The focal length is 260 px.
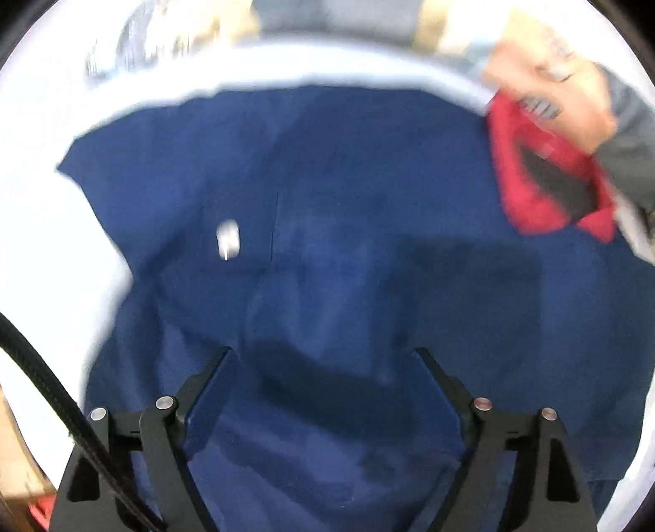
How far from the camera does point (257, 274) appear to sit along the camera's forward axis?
13.5 centimetres

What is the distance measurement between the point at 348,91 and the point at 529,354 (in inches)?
9.65

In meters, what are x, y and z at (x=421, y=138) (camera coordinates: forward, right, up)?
(0.162, 0.068, 0.093)

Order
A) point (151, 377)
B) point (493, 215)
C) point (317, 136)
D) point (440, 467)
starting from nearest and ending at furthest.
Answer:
point (440, 467), point (151, 377), point (493, 215), point (317, 136)

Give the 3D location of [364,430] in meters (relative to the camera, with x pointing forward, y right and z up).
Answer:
(0.107, 0.019, -0.080)

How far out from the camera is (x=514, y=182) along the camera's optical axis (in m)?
0.14

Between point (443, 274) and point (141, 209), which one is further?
point (141, 209)

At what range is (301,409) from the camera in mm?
112

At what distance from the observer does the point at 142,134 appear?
0.21m

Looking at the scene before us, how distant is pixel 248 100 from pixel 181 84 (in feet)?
0.51

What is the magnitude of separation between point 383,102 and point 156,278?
21.7 cm

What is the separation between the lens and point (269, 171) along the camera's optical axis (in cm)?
16.1

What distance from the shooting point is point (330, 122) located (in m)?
0.17

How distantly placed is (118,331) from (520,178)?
30.3cm

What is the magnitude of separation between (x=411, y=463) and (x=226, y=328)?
0.401ft

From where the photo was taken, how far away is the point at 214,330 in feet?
0.42

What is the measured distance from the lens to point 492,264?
0.427 ft

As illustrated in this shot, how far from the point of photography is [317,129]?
0.565ft

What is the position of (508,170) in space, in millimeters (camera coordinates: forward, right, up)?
(144, 130, 71)

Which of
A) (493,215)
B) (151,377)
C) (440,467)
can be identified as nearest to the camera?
(440,467)

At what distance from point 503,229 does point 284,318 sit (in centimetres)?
14.4

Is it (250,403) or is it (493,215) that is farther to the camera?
(493,215)
